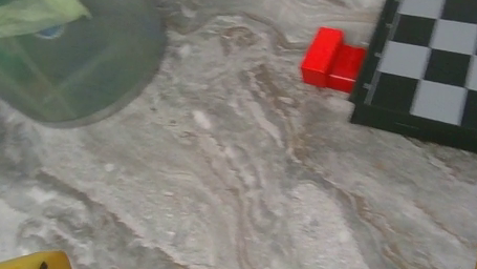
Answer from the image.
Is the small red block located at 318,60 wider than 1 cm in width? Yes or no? yes
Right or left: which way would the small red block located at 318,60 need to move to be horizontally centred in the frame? left
